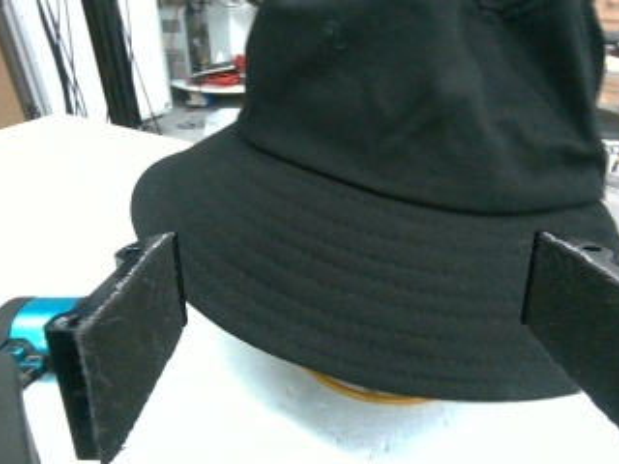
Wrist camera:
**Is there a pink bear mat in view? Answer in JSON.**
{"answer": false}

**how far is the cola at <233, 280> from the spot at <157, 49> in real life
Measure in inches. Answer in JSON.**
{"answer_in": null}

